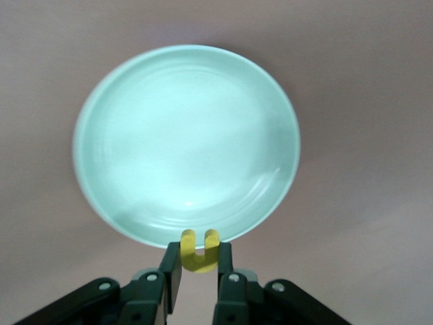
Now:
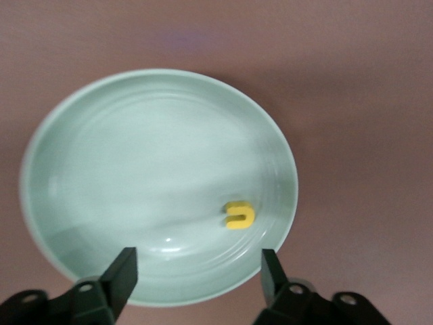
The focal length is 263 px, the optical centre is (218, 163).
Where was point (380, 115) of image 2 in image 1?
[361, 55]
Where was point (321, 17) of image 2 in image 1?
out of view
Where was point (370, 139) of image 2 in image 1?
[355, 78]
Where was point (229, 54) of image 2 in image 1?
[222, 25]
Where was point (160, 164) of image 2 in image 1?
[180, 130]
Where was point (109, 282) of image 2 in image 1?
on the gripper
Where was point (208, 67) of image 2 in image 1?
[206, 39]
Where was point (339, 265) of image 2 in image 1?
[345, 195]
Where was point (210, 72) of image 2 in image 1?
[209, 43]
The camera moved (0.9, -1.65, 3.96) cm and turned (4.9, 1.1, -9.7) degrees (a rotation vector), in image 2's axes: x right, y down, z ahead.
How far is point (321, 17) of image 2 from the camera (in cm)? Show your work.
In image 1: out of view, so can't triangulate
Depth by eye ≈ 18.2 cm
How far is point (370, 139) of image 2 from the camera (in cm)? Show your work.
In image 1: (355, 78)
Lens distortion: small
With the camera's turn undone = (355, 78) rotated by (-4.9, -1.1, 9.7) degrees = (356, 126)
Shift in x = 356 - 370 = -14 px
Pixels from centre = 356 - 218 = 138 px
Depth = (focal length · move right - pixels from centre · move ahead) / shift = (263 · 0.9 - 138 · 3.96) / (-14) = (236.7 - 546.48) / (-14) = -309.78 / (-14) = 22.1 cm
